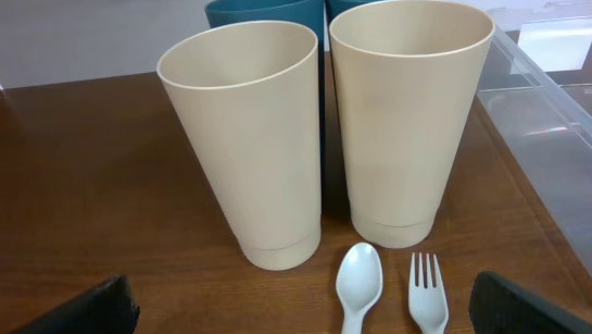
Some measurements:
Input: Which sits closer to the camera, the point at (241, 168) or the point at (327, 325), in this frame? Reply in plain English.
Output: I'd say the point at (241, 168).
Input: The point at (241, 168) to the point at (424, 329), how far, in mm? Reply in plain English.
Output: About 156 mm apart.
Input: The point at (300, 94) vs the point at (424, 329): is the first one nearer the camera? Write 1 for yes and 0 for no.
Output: 1
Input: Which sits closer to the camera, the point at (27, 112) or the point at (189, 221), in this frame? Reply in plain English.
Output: the point at (189, 221)
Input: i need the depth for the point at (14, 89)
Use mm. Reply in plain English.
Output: The depth is 640 mm.
